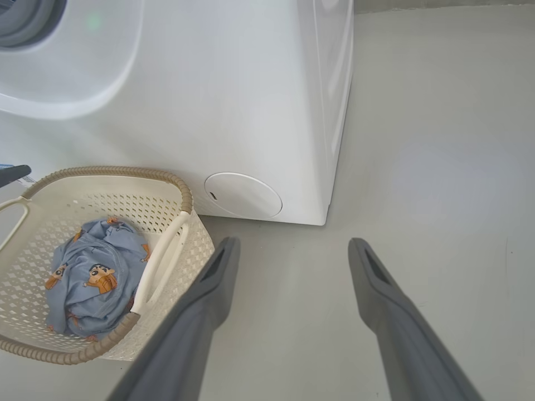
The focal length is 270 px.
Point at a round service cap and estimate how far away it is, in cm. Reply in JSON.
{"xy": [243, 195], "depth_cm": 36.4}
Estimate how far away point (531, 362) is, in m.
0.27
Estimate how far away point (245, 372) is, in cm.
31.8
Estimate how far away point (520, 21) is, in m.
0.60
